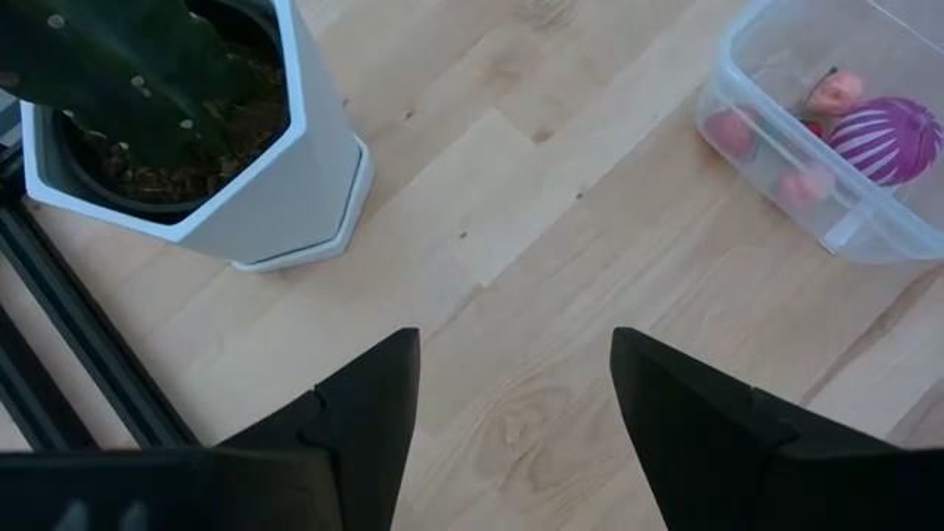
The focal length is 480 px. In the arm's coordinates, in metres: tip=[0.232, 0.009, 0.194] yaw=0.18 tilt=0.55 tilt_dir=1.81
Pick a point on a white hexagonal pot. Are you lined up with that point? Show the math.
White hexagonal pot: pixel (273, 223)
Going straight down, the gripper lands at: (505, 361)
Offset right in the image ≈ -0.123 m
Offset up in the image ≈ 0.071 m
Image right, in the arm's axes = (cos(yaw), sin(yaw)) = (cos(0.18), sin(0.18)) = (0.984, 0.179)
Image up, in the arm's axes = (-sin(yaw), cos(yaw)) = (-0.179, 0.984)
Move = offset right · image right + offset up · image up = -0.123 · (0.984, 0.179) + 0.071 · (-0.179, 0.984) = (-0.134, 0.048) m
Goal = tip + move = (0.232, 0.009) + (-0.134, 0.048) = (0.098, 0.057) m
Distance to move = √((-0.134)² + 0.048²) = 0.142 m
Lined up (within 0.02 m)? 0.142 ≥ 0.02, so no
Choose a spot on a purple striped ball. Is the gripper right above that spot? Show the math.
Purple striped ball: pixel (887, 134)
Going straight down, the gripper lands at: (505, 361)
Offset right in the image ≈ 0.229 m
Offset up in the image ≈ 0.131 m
Image right, in the arm's axes = (cos(yaw), sin(yaw)) = (cos(0.18), sin(0.18)) = (0.984, 0.179)
Image up, in the arm's axes = (-sin(yaw), cos(yaw)) = (-0.179, 0.984)
Move = offset right · image right + offset up · image up = 0.229 · (0.984, 0.179) + 0.131 · (-0.179, 0.984) = (0.202, 0.170) m
Goal = tip + move = (0.232, 0.009) + (0.202, 0.170) = (0.434, 0.179) m
Distance to move = √(0.202² + 0.170²) = 0.264 m
Lined up (within 0.02 m)? 0.264 ≥ 0.02, so no
